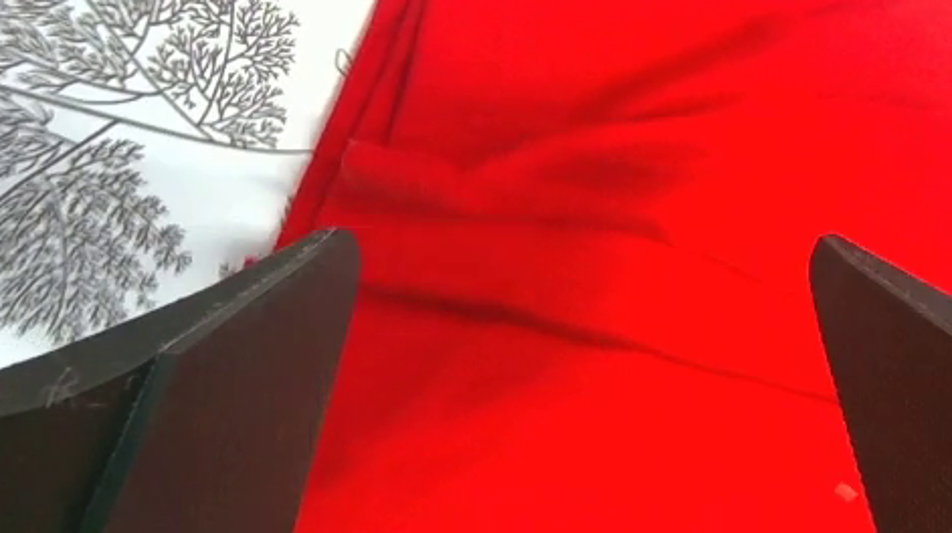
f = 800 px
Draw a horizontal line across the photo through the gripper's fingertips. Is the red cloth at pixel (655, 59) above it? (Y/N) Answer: Y
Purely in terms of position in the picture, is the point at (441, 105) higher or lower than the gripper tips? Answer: higher
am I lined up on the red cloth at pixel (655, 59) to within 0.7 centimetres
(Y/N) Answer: N
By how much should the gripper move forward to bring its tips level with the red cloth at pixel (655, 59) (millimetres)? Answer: 56 millimetres
